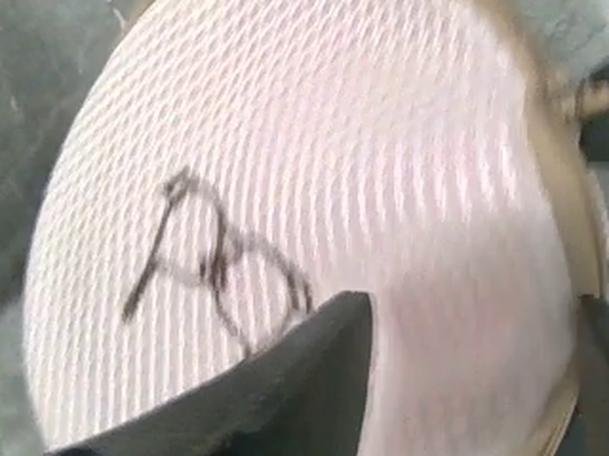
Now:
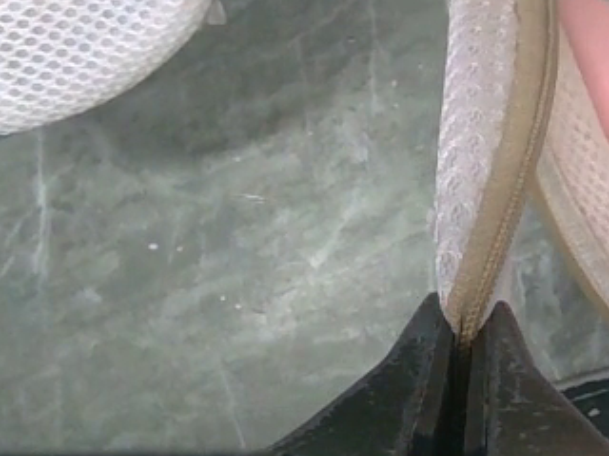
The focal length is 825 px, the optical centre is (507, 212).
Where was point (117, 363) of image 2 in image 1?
out of view
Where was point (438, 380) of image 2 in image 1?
on the gripper
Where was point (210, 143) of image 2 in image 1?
out of view
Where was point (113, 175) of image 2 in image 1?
out of view
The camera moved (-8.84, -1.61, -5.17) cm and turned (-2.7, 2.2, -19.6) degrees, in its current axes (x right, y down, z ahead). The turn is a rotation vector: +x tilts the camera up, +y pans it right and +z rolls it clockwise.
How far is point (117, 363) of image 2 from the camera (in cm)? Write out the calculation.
In image 1: out of view, so can't triangulate
Estimated depth ≈ 36.4 cm
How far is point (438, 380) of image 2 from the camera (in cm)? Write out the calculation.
In image 1: it moves with the camera, so can't triangulate
Estimated depth ≈ 10.0 cm
